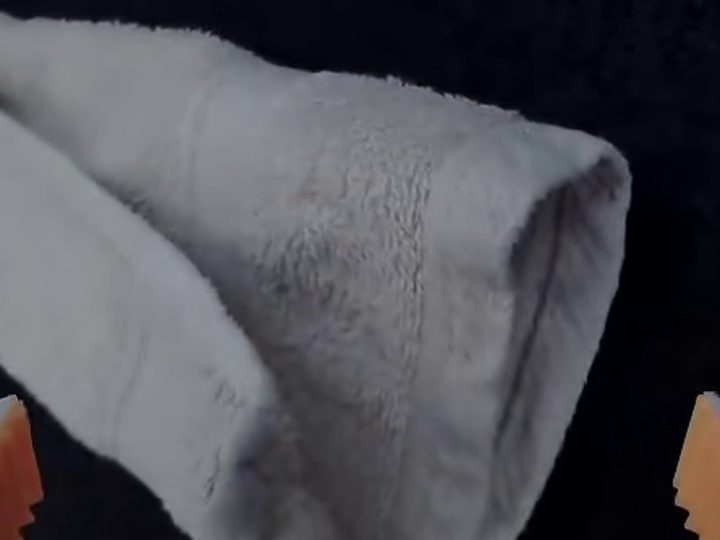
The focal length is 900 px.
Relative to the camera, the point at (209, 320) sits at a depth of 0.16 meters.
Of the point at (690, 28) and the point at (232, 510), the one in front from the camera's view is the point at (232, 510).
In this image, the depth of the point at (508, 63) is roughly 0.18 meters.
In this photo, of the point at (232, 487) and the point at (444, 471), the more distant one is the point at (444, 471).
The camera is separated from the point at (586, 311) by 0.16 meters.
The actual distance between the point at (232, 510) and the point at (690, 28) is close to 0.13 meters.
